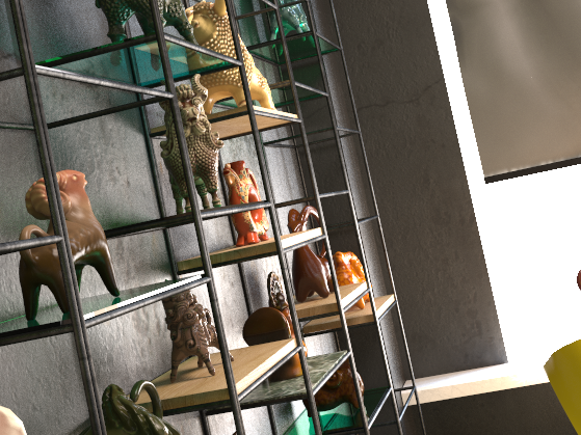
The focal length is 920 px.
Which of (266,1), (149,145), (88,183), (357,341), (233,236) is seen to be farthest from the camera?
(357,341)

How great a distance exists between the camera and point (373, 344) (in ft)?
12.0

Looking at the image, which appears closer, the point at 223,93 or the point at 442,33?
the point at 223,93

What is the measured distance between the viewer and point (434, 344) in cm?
389

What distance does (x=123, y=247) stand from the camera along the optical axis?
6.49 feet

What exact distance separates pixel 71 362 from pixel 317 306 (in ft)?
3.56

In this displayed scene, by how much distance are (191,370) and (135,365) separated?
129mm

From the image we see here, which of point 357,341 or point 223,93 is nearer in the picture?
point 223,93

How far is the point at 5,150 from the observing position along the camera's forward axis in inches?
63.2

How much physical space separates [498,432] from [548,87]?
1.44 meters

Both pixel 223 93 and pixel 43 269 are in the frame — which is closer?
pixel 43 269

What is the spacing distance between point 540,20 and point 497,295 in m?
1.23

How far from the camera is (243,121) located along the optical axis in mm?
2375

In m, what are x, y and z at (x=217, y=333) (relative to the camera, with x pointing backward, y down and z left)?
(-1.66, 0.20, 0.13)

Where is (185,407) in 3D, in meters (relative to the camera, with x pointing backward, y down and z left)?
(-1.70, 0.34, 0.19)

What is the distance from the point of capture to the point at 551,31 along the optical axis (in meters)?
3.69

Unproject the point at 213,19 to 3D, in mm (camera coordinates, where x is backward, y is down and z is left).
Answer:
(-2271, -495, 192)

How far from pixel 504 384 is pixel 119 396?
2573 millimetres

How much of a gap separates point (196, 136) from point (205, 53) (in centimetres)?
18

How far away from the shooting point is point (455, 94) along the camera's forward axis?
13.4 feet

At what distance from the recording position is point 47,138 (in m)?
1.19

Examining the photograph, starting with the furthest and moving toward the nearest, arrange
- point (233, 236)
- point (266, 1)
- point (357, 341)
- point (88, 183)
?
point (357, 341), point (233, 236), point (266, 1), point (88, 183)

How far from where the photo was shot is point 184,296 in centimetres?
185
